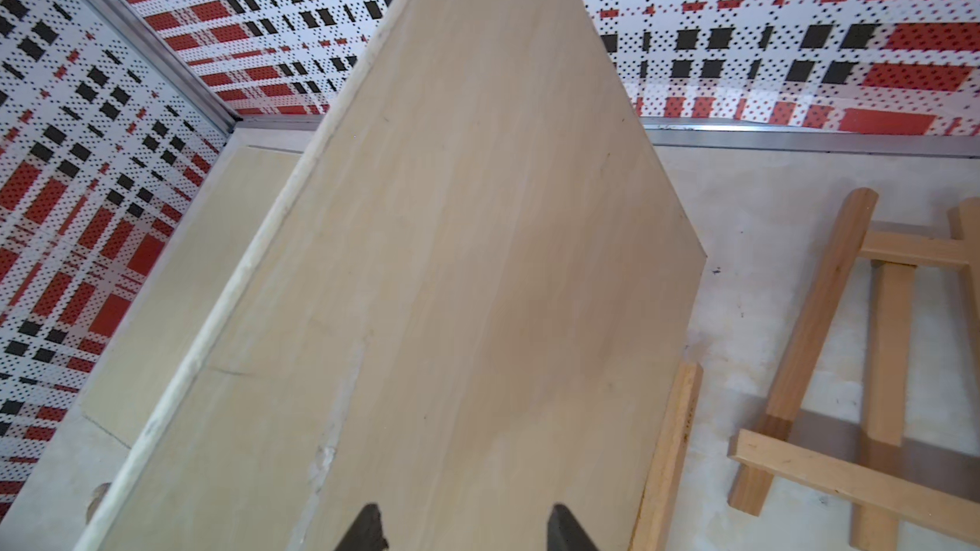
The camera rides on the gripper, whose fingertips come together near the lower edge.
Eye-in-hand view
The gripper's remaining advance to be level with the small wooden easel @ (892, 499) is 113 mm.
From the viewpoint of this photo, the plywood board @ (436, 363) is 157 mm away.
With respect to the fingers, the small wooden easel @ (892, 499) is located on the right.
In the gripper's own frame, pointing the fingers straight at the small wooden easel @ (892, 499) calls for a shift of 277 mm to the right and 127 mm down.
